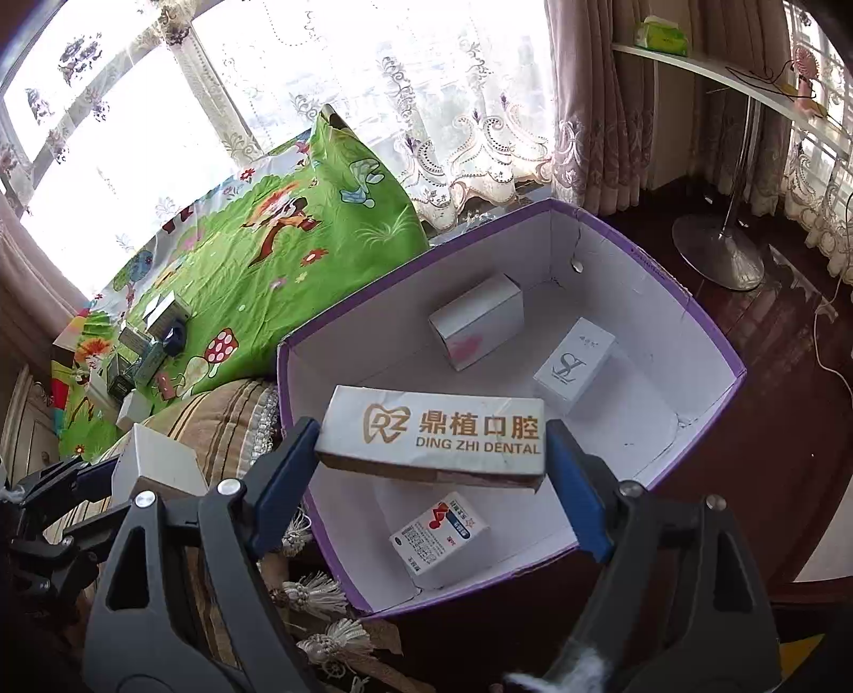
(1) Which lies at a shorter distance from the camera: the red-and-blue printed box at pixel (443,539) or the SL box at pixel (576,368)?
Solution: Should be the red-and-blue printed box.
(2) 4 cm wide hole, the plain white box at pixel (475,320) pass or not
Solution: no
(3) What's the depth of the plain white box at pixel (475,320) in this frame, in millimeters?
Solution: 292 mm from the camera.
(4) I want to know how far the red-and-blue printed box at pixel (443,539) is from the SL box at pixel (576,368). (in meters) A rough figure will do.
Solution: Close to 0.18 m.
